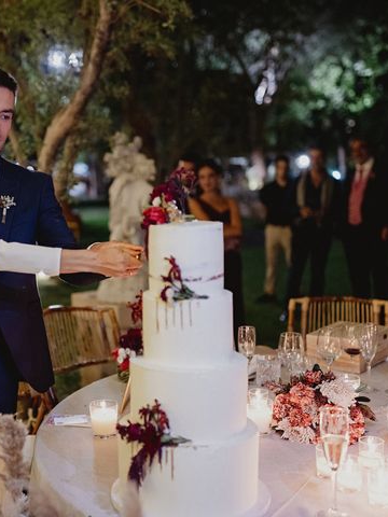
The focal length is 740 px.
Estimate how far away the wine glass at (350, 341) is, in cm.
359.0
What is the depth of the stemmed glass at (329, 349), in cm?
336.7
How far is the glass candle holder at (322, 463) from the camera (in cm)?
236.1
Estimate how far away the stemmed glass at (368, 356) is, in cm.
350.6
